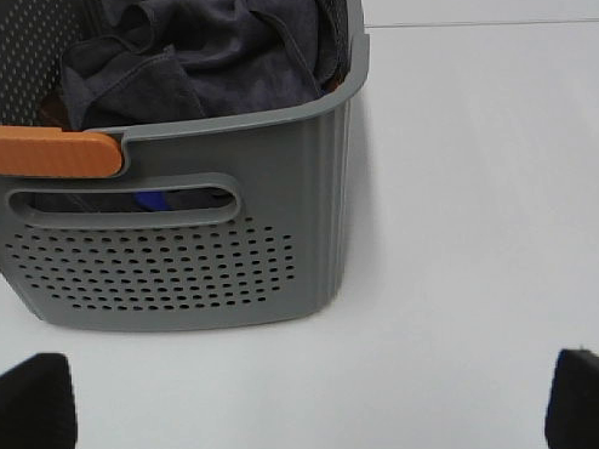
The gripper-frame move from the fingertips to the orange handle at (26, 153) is 130mm to the left, 10mm up and 174mm forward.
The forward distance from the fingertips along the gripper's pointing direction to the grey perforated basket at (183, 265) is 230mm.
